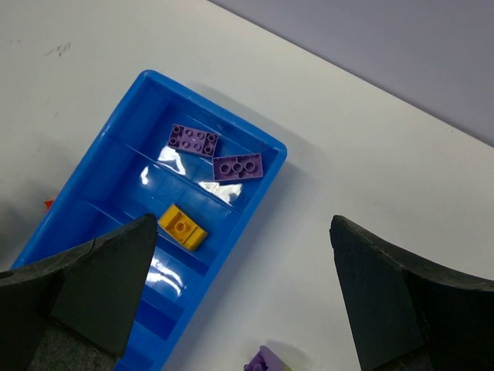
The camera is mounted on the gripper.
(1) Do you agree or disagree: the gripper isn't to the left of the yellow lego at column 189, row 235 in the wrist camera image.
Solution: agree
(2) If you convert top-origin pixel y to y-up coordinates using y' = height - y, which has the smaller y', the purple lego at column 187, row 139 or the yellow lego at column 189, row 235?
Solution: the yellow lego
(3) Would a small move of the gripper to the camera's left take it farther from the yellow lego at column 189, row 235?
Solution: no
